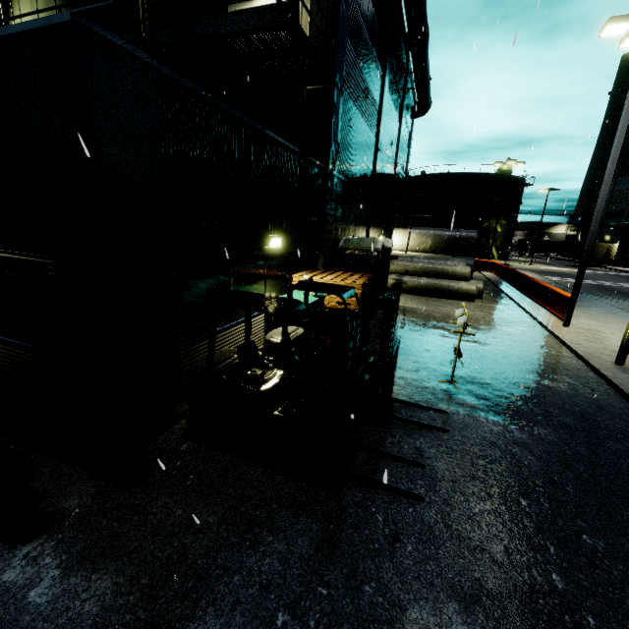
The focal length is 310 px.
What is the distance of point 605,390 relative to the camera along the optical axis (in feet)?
24.2

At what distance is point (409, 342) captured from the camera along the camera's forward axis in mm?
9766

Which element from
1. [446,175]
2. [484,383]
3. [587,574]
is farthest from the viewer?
[446,175]

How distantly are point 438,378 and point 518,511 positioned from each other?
3.64 meters

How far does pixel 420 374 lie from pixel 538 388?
8.67 ft

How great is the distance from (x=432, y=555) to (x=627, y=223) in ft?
229

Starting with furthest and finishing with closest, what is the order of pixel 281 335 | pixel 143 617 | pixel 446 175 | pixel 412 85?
pixel 446 175, pixel 412 85, pixel 281 335, pixel 143 617

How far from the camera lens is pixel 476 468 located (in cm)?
462

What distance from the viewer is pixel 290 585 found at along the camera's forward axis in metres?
2.96

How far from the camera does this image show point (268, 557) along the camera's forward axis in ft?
10.5

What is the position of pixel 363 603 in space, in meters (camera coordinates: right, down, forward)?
(0.44, 2.63, 2.85)

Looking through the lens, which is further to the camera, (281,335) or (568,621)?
(281,335)

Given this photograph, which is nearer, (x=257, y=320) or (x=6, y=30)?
(x=6, y=30)

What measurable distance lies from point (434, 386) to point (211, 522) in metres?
5.24

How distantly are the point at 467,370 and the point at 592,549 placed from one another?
475cm

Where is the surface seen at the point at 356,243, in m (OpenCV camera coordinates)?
(1.54, -2.64, 11.63)

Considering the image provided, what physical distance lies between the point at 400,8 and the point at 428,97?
348 inches

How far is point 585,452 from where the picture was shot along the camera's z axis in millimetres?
5125

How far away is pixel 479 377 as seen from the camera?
7609 mm

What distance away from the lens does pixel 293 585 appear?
117 inches

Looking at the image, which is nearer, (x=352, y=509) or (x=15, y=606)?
(x=15, y=606)

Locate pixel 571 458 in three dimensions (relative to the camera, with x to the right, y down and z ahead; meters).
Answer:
(4.05, 2.27, 4.96)

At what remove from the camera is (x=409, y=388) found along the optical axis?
6.86m
